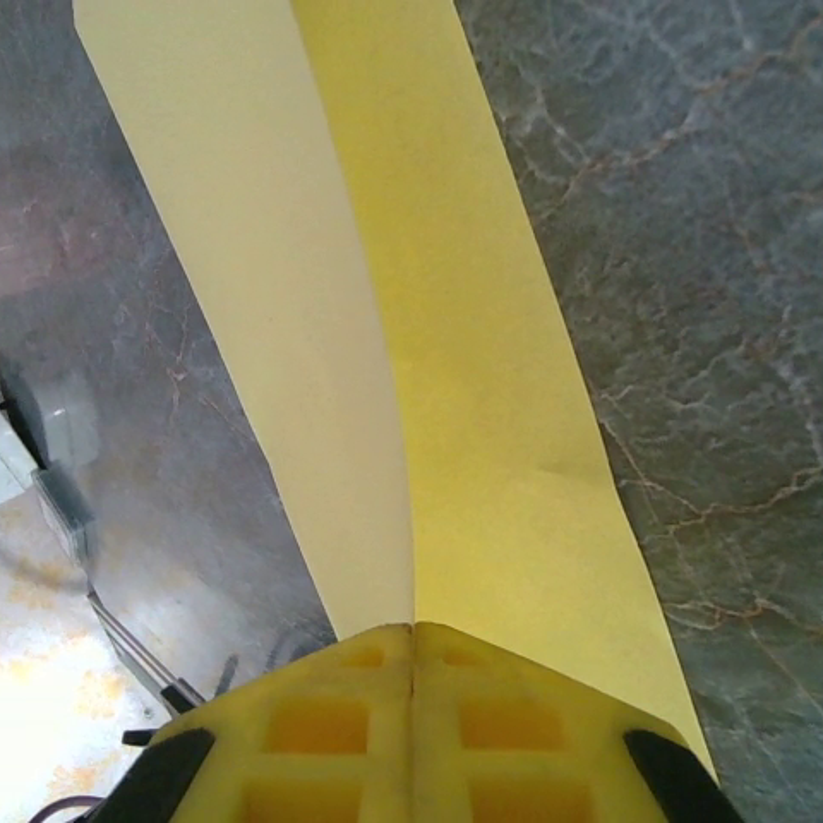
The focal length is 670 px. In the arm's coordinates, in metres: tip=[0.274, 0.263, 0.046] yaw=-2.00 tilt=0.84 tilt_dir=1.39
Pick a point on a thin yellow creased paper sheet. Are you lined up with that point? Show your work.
Thin yellow creased paper sheet: pixel (316, 146)
Where the gripper would land if lowered vertically: (545, 554)
Error right in the image ≈ -0.052 m
Error up in the image ≈ 0.054 m
Image right, in the arm's axes = (cos(yaw), sin(yaw)) = (cos(-2.00), sin(-2.00)) = (-0.416, -0.909)
Image up, in the arm's axes = (-sin(yaw), cos(yaw)) = (0.909, -0.416)
Move = error right · image right + error up · image up = -0.052 · (-0.416, -0.909) + 0.054 · (0.909, -0.416) = (0.071, 0.025) m
Goal = tip + move = (0.274, 0.263) + (0.071, 0.025) = (0.345, 0.288) m
Distance to move = √(0.071² + 0.025²) = 0.075 m
Lined up (within 0.02 m)? 0.075 ≥ 0.02, so no
